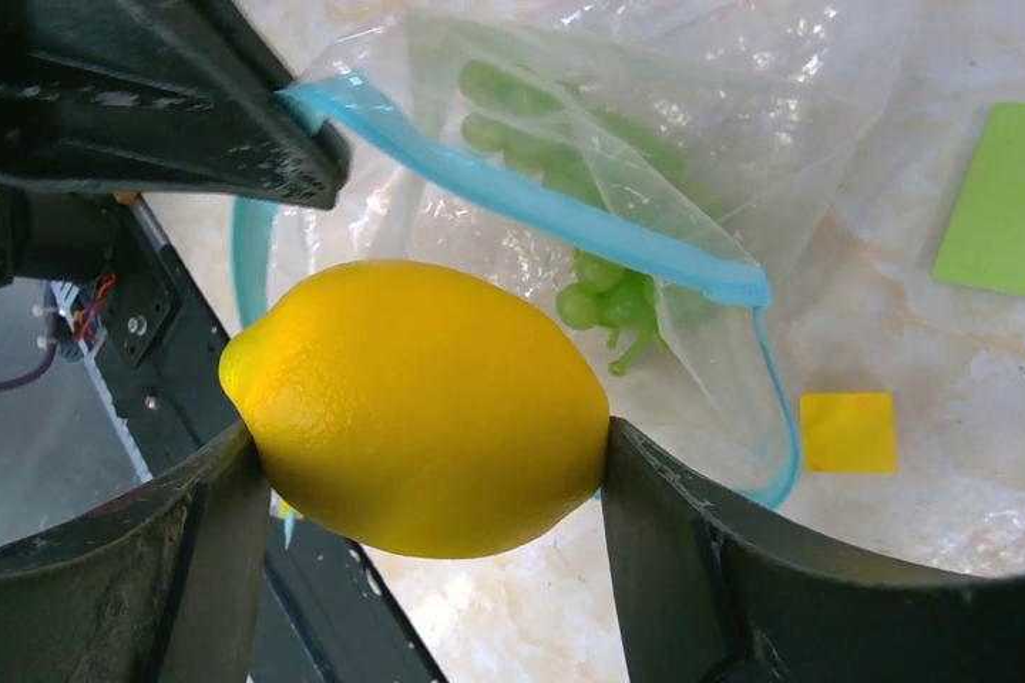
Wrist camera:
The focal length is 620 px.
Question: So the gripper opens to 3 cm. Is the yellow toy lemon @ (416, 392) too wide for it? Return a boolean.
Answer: true

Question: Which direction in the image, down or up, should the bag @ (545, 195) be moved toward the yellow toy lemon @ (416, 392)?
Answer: down

